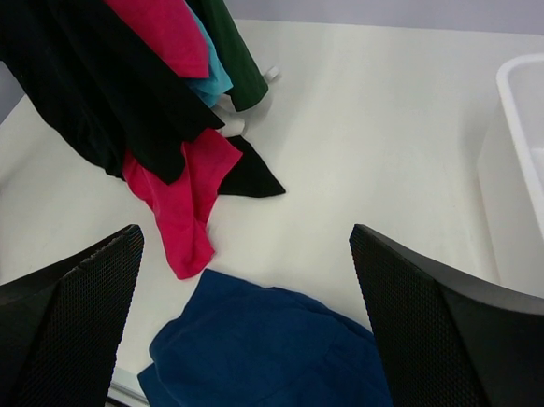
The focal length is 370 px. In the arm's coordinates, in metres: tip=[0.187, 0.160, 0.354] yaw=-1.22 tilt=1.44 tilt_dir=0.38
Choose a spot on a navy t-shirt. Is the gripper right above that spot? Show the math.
Navy t-shirt: at (264, 342)
Spot straight below the gripper: (304, 349)
Gap right in the image ≈ -0.044 m
Gap up in the image ≈ 0.009 m
Image right, in the arm's axes = (cos(yaw), sin(yaw)) = (cos(-1.22), sin(-1.22)) = (0.344, -0.939)
Image up, in the arm's axes = (-sin(yaw), cos(yaw)) = (0.939, 0.344)
Move = gap right × image right + gap up × image up = -0.044 × (0.344, -0.939) + 0.009 × (0.939, 0.344) = (-0.007, 0.044) m
Goal = tip + move = (0.187, 0.160) + (-0.007, 0.044) = (0.180, 0.204) m
Distance to move = √((-0.007)² + 0.044²) = 0.045 m
Lined up (within 0.02 m)? 0.045 ≥ 0.02, so no
